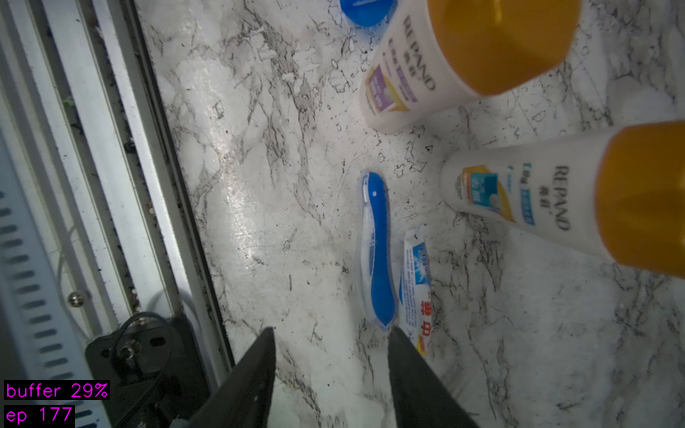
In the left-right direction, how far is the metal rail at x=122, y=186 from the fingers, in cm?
Approximately 14.6 cm to the left.
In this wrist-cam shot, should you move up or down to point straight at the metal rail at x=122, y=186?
Shift up, then it points at the metal rail at x=122, y=186.
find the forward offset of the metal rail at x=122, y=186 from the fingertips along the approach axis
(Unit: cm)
Roughly 8.8 cm ahead of the tips.
